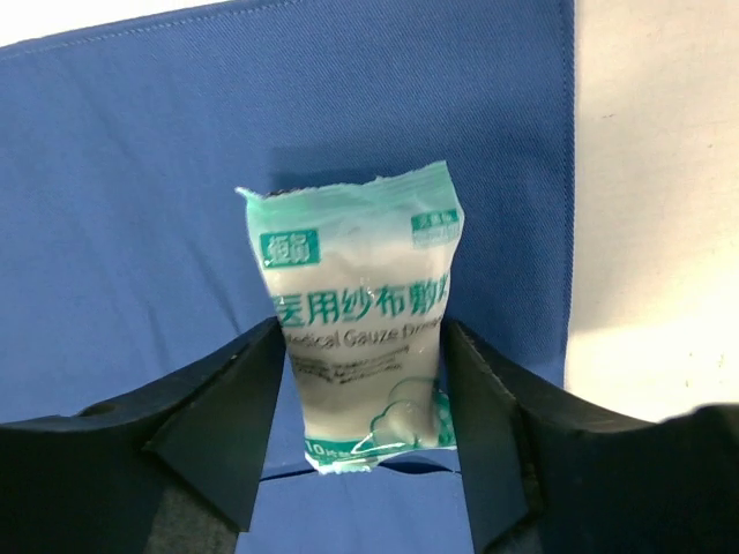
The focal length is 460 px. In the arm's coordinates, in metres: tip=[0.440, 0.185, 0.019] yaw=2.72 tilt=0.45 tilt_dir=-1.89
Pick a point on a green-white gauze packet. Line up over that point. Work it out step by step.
Green-white gauze packet: at (352, 256)
Spot straight below the gripper: (362, 331)
Gap right in the picture ~ 0.000 m
Gap up in the picture ~ 0.034 m
Picture right, in the arm's axes = (cos(yaw), sin(yaw)) = (cos(2.72), sin(2.72)) = (-0.912, 0.409)
Picture up, in the arm's axes = (-sin(yaw), cos(yaw)) = (-0.409, -0.912)
Move = gap right * picture right + gap up * picture up = 0.000 * (-0.912, 0.409) + 0.034 * (-0.409, -0.912) = (-0.014, -0.031) m
New position = tip + move = (0.440, 0.185) + (-0.014, -0.031) = (0.426, 0.154) m
Length of the move = sqrt((-0.014)**2 + (-0.031)**2) = 0.034 m
Lined up to begin with (within 0.02 m)? 0.034 >= 0.02, so no
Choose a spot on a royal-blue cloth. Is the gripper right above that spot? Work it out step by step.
Royal-blue cloth: at (134, 121)
Spot straight below the gripper: (362, 331)
Gap right in the picture ~ -0.062 m
Gap up in the picture ~ 0.065 m
Picture right, in the arm's axes = (cos(yaw), sin(yaw)) = (cos(2.72), sin(2.72)) = (-0.912, 0.409)
Picture up, in the arm's axes = (-sin(yaw), cos(yaw)) = (-0.409, -0.912)
Move = gap right * picture right + gap up * picture up = -0.062 * (-0.912, 0.409) + 0.065 * (-0.409, -0.912) = (0.030, -0.085) m
New position = tip + move = (0.440, 0.185) + (0.030, -0.085) = (0.470, 0.100) m
Length of the move = sqrt(0.030**2 + (-0.085)**2) = 0.090 m
Lined up (within 0.02 m)? 0.090 >= 0.02, so no
